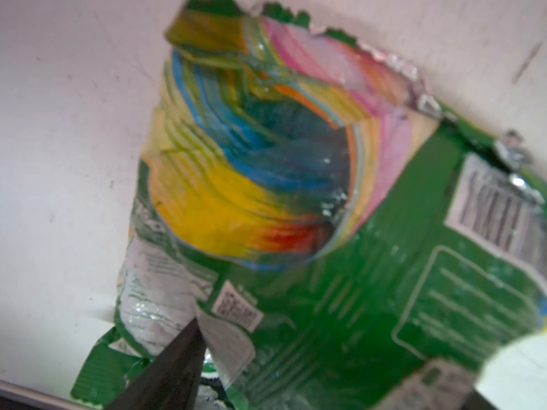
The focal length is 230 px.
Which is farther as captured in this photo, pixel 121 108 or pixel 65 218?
pixel 65 218

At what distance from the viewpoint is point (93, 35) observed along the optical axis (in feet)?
0.24

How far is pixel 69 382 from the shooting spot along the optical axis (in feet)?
0.46

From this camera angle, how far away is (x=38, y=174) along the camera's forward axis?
0.09 meters

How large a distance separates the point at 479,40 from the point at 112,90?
0.351ft

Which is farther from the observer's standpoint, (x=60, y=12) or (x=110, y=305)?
(x=110, y=305)

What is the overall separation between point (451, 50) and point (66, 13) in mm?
109

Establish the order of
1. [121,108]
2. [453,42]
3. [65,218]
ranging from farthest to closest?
1. [65,218]
2. [121,108]
3. [453,42]

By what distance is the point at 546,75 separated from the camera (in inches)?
2.14

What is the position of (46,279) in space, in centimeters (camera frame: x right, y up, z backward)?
(-10.1, -3.1, -11.3)

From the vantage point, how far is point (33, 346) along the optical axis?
0.13m

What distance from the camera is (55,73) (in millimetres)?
78

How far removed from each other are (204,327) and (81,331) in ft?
0.31

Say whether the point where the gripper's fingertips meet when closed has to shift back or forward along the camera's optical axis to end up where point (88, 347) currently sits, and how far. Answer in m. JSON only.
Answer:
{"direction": "forward", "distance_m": 0.031}

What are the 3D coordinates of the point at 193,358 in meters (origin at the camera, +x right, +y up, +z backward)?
(-0.024, -0.043, -0.073)

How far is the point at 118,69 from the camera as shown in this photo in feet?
0.24

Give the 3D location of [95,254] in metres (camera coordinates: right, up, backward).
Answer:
(-0.073, -0.019, -0.103)

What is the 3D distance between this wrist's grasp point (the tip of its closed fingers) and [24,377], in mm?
160

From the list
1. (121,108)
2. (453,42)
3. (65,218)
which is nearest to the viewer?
(453,42)

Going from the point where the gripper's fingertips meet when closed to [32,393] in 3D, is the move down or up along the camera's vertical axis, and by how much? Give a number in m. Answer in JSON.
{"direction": "down", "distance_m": 0.053}

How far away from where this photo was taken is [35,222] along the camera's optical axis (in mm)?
102

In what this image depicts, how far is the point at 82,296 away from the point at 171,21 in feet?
0.38

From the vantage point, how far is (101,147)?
8.5 centimetres

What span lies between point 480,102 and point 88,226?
0.14 m

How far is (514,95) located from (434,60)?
0.03m

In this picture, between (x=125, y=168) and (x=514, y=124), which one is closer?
(x=514, y=124)

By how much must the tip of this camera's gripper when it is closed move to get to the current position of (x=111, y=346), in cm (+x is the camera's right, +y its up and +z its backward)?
(-8.0, -1.0, -1.7)
